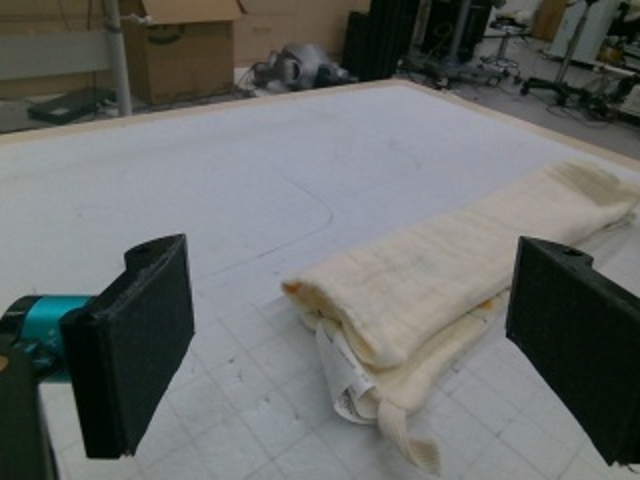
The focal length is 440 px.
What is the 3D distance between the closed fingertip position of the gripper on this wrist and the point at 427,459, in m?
0.09

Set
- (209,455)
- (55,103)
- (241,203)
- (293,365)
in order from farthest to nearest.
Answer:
(55,103) > (241,203) > (293,365) > (209,455)

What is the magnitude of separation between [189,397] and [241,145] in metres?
0.26

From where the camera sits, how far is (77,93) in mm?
2133

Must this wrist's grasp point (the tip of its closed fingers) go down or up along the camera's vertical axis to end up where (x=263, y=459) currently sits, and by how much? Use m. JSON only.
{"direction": "down", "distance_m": 0.073}

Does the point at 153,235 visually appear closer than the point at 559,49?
Yes

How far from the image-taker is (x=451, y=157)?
0.42 meters

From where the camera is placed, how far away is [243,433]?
16.6 cm

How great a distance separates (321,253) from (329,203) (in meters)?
0.06

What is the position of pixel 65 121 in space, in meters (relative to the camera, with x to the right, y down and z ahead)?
(-1.176, -0.549, 1.960)

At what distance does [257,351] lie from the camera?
200mm

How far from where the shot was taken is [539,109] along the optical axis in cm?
302.8

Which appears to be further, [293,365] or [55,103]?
[55,103]

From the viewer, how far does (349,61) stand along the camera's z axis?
3.05 meters

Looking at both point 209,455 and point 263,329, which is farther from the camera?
point 263,329

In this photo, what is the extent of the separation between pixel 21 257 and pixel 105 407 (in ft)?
0.70

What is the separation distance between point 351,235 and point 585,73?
413.6 cm

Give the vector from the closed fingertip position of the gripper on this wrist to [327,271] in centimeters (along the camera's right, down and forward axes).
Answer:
(-0.3, 0.7, 9.5)

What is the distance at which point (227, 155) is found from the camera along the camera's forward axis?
36.6cm

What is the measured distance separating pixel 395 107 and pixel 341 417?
433 millimetres

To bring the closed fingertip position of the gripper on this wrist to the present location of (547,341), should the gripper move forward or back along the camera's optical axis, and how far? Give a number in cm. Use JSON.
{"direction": "back", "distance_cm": 2.4}

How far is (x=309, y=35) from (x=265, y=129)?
2.94 meters

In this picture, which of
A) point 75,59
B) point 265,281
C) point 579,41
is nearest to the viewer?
point 265,281

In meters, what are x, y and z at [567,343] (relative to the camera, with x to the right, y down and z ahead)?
(0.047, 0.020, 0.083)

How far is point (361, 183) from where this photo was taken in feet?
1.16

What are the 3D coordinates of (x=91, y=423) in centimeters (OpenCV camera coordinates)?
(-3.6, 2.9, 6.7)

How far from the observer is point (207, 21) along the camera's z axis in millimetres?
2207
